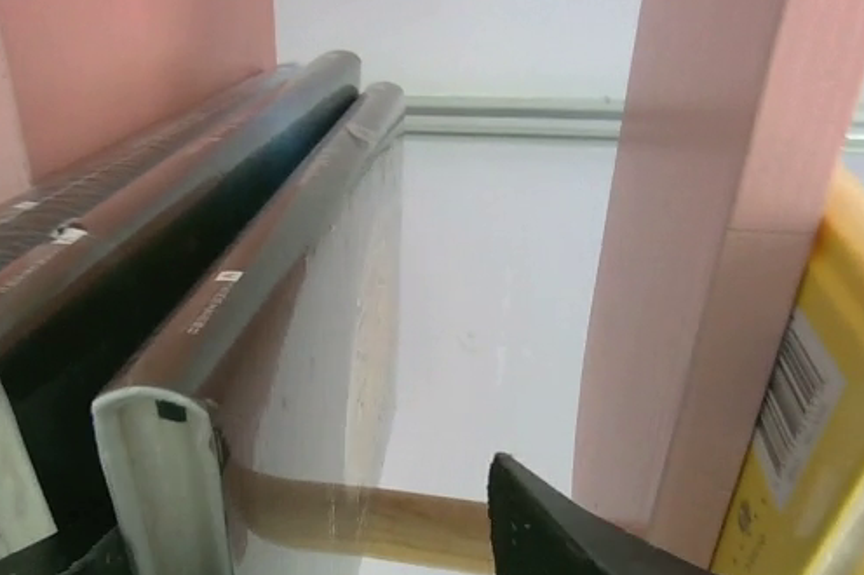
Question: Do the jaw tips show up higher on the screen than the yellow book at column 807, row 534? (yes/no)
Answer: Yes.

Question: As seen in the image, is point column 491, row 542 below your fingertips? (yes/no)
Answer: Yes.

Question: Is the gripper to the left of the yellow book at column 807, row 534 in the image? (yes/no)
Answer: Yes.

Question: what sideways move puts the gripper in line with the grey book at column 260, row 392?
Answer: Left: 1.3 centimeters.

